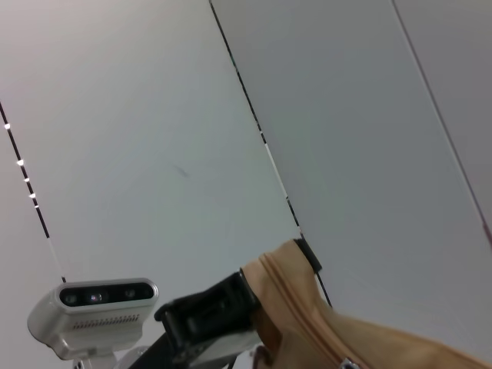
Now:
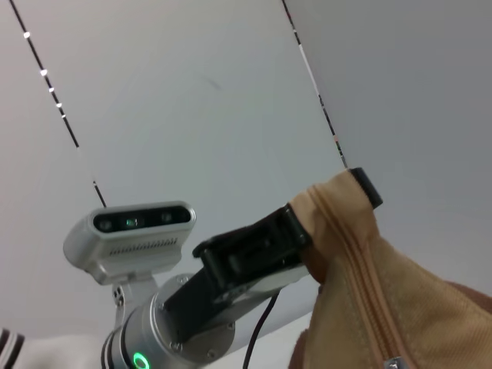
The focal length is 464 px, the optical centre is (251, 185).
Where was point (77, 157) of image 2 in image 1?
[45, 244]
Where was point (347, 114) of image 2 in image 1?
[308, 206]
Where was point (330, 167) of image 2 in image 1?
hidden
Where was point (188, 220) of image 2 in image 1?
[151, 296]
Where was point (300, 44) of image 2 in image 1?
[265, 143]
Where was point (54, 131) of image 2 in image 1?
[26, 218]
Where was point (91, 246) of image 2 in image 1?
[56, 320]
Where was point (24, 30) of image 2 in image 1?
[6, 122]
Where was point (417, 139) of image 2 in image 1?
[372, 229]
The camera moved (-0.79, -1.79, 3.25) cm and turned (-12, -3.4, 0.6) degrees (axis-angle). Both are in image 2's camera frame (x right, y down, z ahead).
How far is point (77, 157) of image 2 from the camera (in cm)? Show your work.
Match in image 1: (45, 244)
Lens distortion: small
Corrected for the turn = (45, 244) rotated by (12, 3.4, -0.6) degrees = (78, 148)
Disparity in y = 148 - 157 = -9 px, too small to triangulate
Estimated depth ≈ 70.9 cm
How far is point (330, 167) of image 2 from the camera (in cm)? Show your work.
Match in image 1: hidden, so can't triangulate
Estimated depth ≈ 79.6 cm
